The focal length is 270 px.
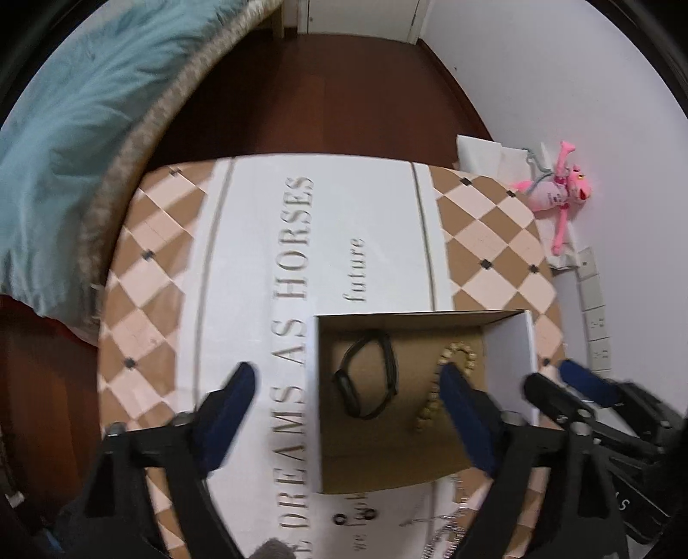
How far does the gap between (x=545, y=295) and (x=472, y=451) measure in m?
0.298

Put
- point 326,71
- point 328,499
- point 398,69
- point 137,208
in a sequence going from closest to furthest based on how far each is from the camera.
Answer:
point 328,499, point 137,208, point 326,71, point 398,69

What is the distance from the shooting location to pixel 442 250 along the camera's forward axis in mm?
269

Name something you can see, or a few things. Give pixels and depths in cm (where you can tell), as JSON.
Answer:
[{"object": "checkered cloth", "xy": [494, 241], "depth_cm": 28.2}, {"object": "white cardboard box", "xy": [509, 344], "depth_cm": 20.0}, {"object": "wooden bead bracelet", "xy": [446, 353]}, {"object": "black wristband", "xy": [365, 379], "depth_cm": 22.1}]

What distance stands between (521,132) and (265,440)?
1.154 meters

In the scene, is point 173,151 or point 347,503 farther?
point 173,151

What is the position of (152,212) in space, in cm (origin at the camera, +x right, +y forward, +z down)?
(-23.3, 24.5, -9.6)

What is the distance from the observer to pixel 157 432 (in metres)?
0.060

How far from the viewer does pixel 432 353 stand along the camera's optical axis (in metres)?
0.234

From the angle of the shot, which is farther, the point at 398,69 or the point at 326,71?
the point at 398,69

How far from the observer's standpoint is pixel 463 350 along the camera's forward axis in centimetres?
23.4

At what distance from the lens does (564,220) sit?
54.8cm

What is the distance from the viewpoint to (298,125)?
0.889 m

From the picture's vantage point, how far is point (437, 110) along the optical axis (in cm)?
103.4

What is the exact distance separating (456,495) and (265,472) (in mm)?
191

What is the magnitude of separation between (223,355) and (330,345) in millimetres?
98

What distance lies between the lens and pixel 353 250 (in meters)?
0.256

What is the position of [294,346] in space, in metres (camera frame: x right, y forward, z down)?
(-0.045, 0.225, 0.047)
